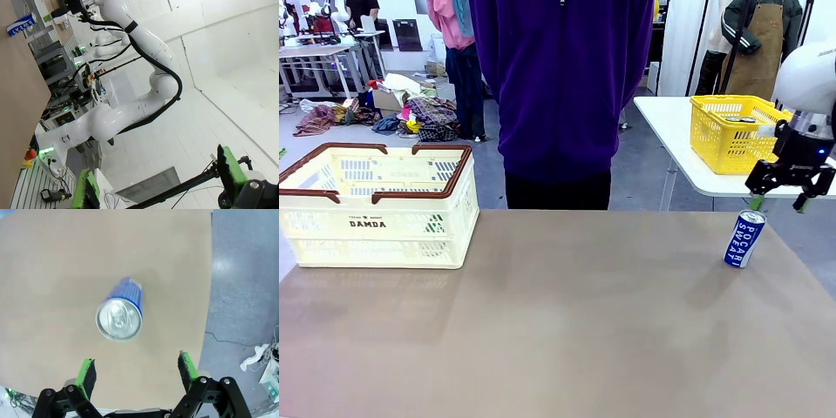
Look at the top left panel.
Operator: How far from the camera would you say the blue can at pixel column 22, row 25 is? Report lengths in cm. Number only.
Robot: 79
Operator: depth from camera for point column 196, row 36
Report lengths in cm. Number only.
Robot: 388
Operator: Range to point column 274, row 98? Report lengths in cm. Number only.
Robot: 306
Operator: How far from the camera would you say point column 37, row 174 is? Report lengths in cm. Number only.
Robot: 89
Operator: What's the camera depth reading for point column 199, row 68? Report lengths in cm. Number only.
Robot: 418
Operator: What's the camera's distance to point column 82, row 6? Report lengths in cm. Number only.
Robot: 82
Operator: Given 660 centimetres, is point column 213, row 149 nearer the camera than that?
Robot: yes
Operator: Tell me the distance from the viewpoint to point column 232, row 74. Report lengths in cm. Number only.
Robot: 411
